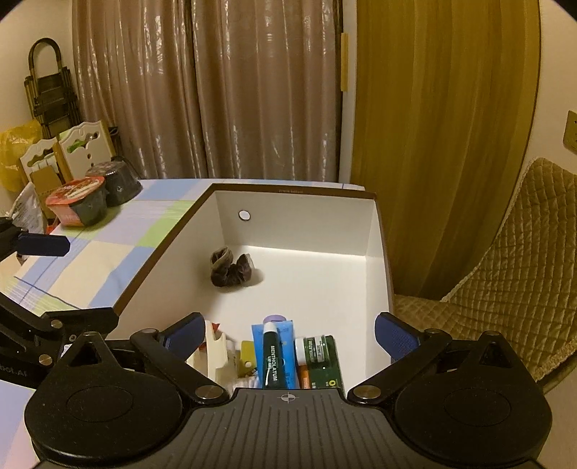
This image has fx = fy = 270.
Which is the more faraway one, the dark hair scrunchie near column 230, row 269 or the red lid near column 73, row 190? Reply in plain English.
Comparing the red lid near column 73, row 190 and the dark hair scrunchie near column 230, row 269, the more distant object is the red lid.
I'm trying to tell which is farther from the camera, the blue packet near column 286, row 346 or the quilted cover near column 511, row 274. Reply in plain English.
Out of the blue packet near column 286, row 346 and the quilted cover near column 511, row 274, the one further from the camera is the quilted cover.
Please tell me the depth of pixel column 140, row 138 as seen from the camera. Reply in plain English.
Relative to the camera, pixel column 140, row 138 sits at a depth of 1.509 m.
Which is the more distant of pixel column 223, row 139 and the small jar near column 319, row 355? Reply in plain English.
Seen from the camera, of pixel column 223, row 139 and the small jar near column 319, row 355 the further one is pixel column 223, row 139.
What's the distance between the red lid near column 73, row 190 and the dark Mentholatum lip tube near column 271, row 355? Reply in plain English.
The distance separating the red lid near column 73, row 190 and the dark Mentholatum lip tube near column 271, row 355 is roughly 0.627 m.
Tell which is farther away: the dark Mentholatum lip tube near column 271, row 355 or pixel column 252, row 231. Reply in plain English.
Looking at the dark Mentholatum lip tube near column 271, row 355 and pixel column 252, row 231, the one further back is pixel column 252, row 231.
Find the depth of pixel column 212, row 154. Reply in plain English.
Pixel column 212, row 154 sits 1.542 m from the camera.
Pixel column 128, row 68 closer than 2.7 m to the lens?
Yes
